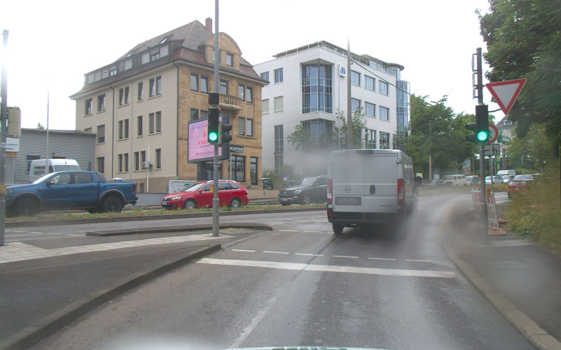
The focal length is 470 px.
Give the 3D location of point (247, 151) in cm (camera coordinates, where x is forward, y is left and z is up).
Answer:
(4675, 369, 198)

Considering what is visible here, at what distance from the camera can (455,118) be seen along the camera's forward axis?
249 feet

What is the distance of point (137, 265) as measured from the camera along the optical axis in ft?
23.2

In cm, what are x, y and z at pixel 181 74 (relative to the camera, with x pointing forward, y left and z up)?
(4131, 905, 820)

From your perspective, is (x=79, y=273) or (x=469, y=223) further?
(x=469, y=223)

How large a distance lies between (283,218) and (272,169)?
137ft

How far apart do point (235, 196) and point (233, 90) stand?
2359 centimetres

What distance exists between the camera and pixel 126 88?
157 feet

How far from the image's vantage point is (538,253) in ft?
28.6

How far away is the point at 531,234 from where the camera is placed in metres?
10.5

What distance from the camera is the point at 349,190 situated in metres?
11.8

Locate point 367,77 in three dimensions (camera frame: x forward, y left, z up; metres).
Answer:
(62.81, -10.96, 12.01)

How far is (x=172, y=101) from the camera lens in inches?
1651

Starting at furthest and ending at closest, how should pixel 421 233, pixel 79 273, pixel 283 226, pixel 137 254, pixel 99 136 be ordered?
pixel 99 136, pixel 283 226, pixel 421 233, pixel 137 254, pixel 79 273

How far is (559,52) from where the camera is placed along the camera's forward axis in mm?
17116

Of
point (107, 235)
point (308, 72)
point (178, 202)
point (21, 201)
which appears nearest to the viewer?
point (107, 235)

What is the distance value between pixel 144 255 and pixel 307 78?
5127 centimetres

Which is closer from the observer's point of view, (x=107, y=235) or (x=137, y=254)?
(x=137, y=254)

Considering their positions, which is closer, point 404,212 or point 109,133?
point 404,212

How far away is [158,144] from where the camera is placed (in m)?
43.2

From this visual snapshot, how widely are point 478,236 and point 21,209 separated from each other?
15.4 m

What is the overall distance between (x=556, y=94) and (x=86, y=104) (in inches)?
1904

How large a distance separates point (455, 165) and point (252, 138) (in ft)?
120
